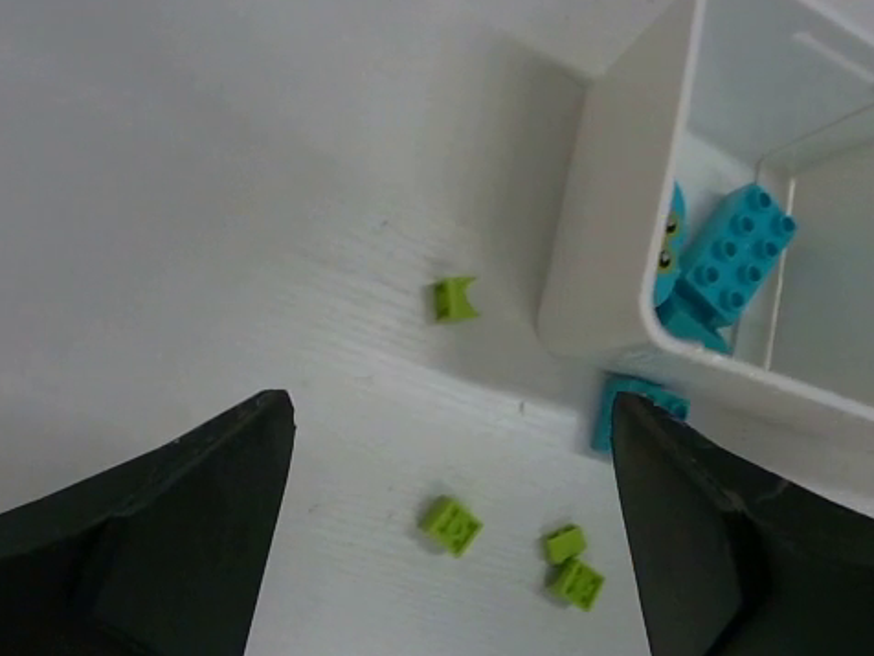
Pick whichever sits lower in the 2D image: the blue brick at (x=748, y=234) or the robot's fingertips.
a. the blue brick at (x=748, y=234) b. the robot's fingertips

b

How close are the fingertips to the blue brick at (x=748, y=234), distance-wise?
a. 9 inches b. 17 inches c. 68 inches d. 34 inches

a

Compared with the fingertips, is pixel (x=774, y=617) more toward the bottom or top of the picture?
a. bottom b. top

a

